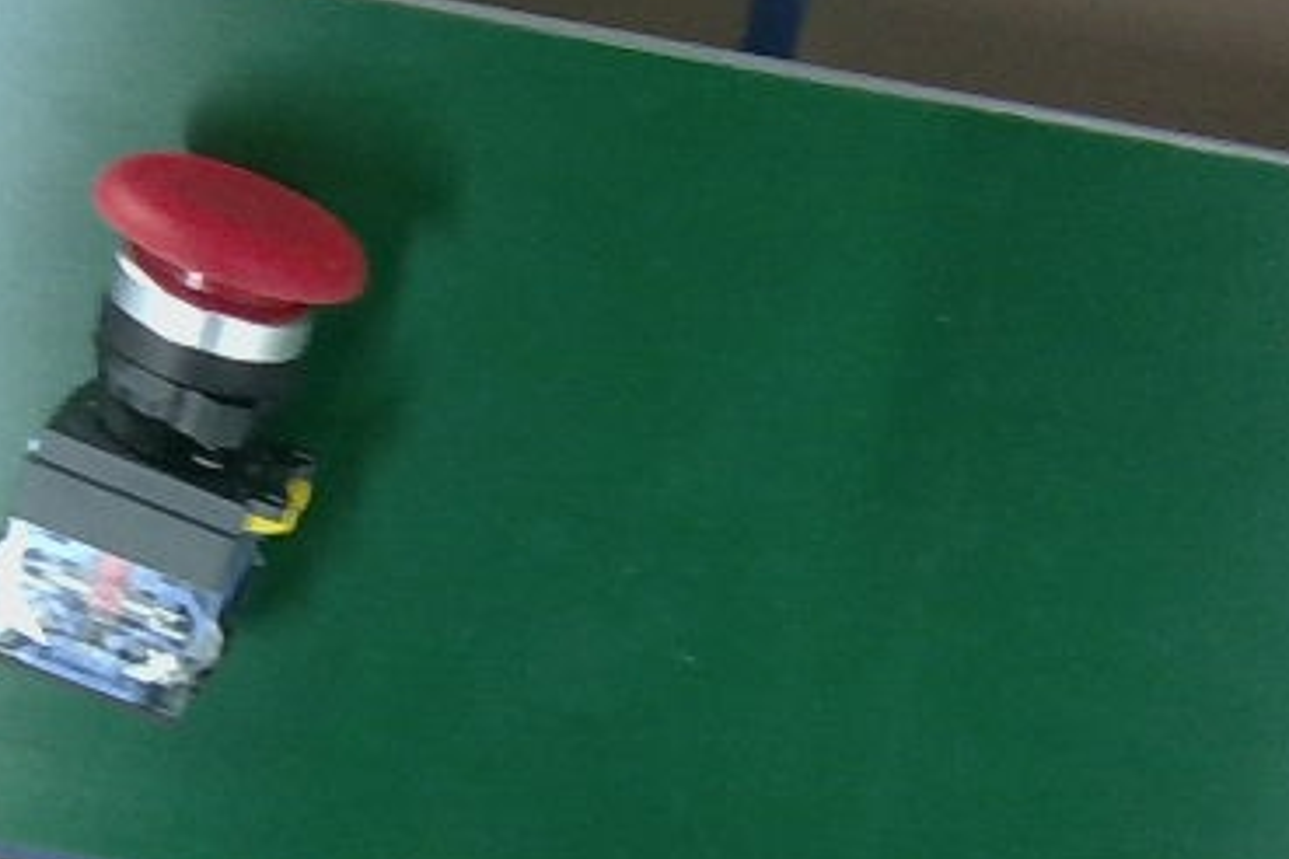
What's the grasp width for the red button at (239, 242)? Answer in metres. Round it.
Roughly 0.02m.
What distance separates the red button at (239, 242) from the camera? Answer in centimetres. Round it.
23cm or so.
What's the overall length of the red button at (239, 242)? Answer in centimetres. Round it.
4cm or so.
